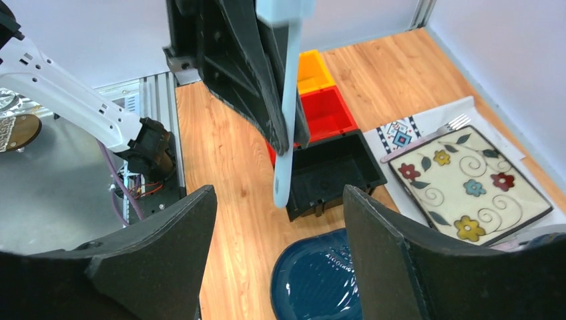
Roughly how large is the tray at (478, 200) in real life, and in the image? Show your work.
Actual size ≈ 21.4 cm
Opposite edges: (436, 138), (505, 236)
Size in pixels = √((505 - 436)² + (236 - 138)²) = 120 px
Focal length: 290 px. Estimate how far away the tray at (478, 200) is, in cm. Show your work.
Distance = focal length × actual size / size in pixels = 290 × 21.4 / 120 = 51.7 cm
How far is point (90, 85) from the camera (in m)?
0.747
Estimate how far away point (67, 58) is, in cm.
67.0
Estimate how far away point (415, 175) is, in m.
0.563
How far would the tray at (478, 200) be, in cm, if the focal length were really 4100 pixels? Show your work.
Distance = focal length × actual size / size in pixels = 4100 × 21.4 / 120 = 731.2 cm
